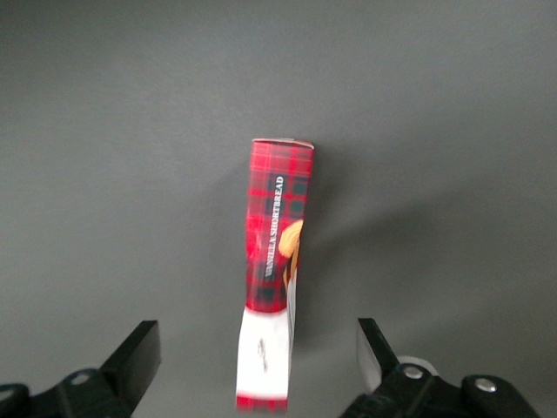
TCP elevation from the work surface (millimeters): 170
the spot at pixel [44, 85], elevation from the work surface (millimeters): 0
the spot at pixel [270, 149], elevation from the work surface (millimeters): 96
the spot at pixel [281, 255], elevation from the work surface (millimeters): 96
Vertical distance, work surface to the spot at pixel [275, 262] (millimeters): 97
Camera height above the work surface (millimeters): 320
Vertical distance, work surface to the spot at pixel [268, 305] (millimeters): 97
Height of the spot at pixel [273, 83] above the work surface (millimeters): 0
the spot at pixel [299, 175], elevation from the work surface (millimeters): 95
